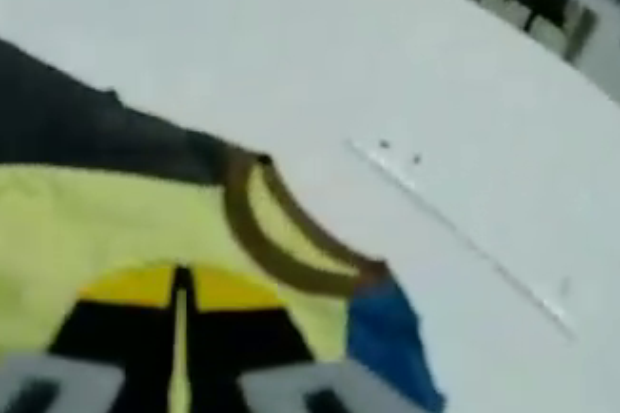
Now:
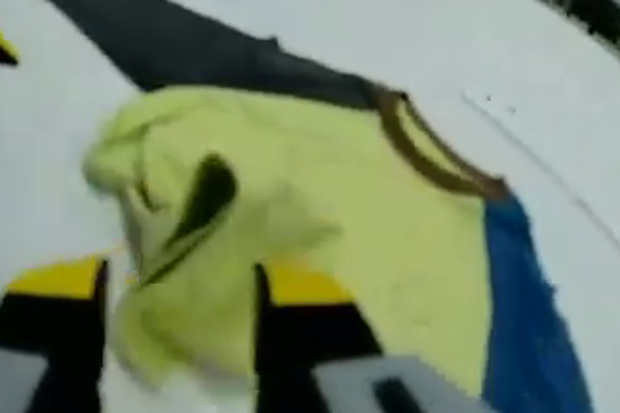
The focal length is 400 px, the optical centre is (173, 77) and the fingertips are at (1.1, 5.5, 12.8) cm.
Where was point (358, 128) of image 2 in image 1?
[193, 210]
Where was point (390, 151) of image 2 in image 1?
[230, 240]
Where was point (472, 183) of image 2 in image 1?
[338, 274]
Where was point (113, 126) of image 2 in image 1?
out of view
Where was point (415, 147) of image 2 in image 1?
[263, 234]
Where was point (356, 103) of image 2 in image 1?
[196, 177]
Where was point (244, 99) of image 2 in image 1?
[58, 178]
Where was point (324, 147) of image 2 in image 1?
[144, 239]
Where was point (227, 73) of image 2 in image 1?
[48, 142]
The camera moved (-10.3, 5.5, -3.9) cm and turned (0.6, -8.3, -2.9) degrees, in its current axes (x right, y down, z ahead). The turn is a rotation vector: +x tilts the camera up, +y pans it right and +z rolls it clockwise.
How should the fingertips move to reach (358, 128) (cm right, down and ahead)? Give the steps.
Same point in image 1: (193, 210)
Lens distortion: too large to triangulate
Depth: about 29.7 cm
Right of the camera: about 15.0 cm
Down from the camera: about 4.1 cm
Offset = (right, down, depth) - fingertips = (15.0, 4.1, 29.7) - (1.1, 5.5, 12.8) = (13.9, -1.4, 16.9) cm
Would the fingertips close on that exact spot? no
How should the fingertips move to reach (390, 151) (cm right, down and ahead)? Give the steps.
Same point in image 1: (230, 240)
Lens distortion: too large to triangulate
Depth: about 27.4 cm
Right of the camera: about 16.9 cm
Down from the camera: about 5.7 cm
Offset = (right, down, depth) - fingertips = (16.9, 5.7, 27.4) - (1.1, 5.5, 12.8) = (15.8, 0.2, 14.6) cm
Would the fingertips close on that exact spot? no
